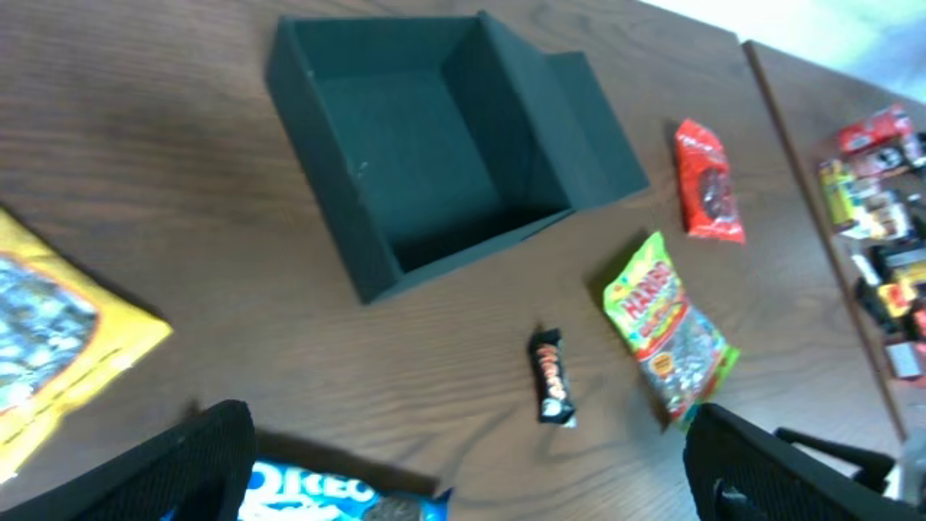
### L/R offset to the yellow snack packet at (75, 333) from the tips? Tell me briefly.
Roughly 21.2 centimetres left.

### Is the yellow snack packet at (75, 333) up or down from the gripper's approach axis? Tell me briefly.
Shift down.

